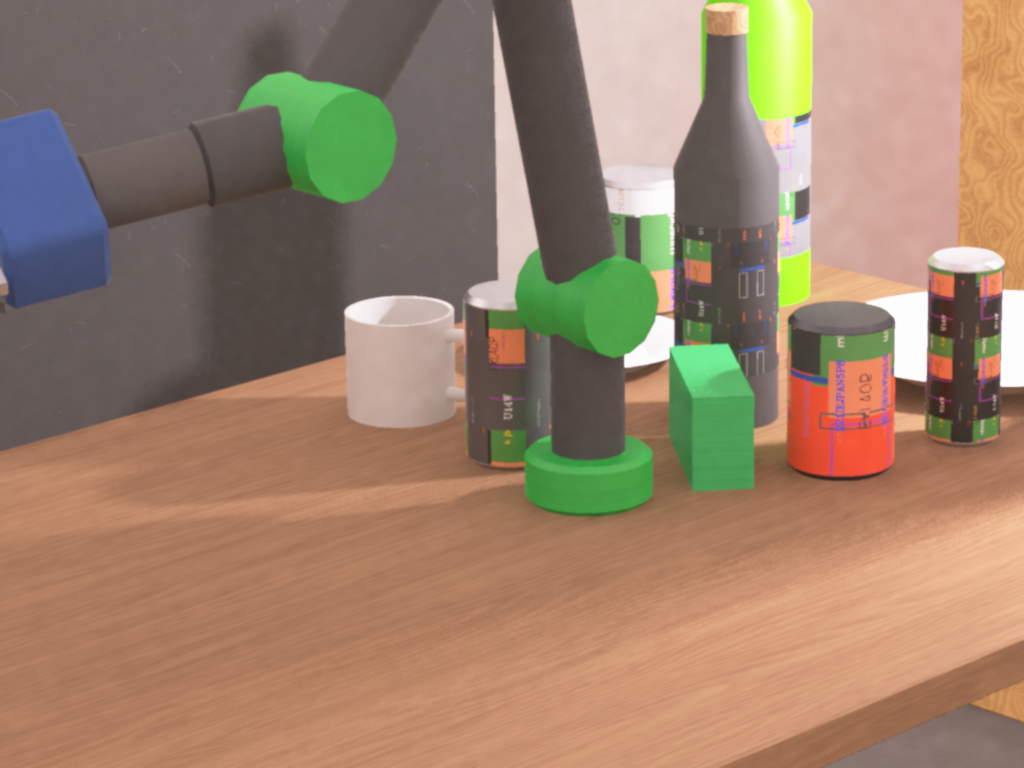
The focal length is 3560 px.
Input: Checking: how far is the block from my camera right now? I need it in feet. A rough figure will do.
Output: 8 ft.
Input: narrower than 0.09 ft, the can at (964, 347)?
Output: No.
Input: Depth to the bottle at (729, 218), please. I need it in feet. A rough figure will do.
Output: 8 ft.
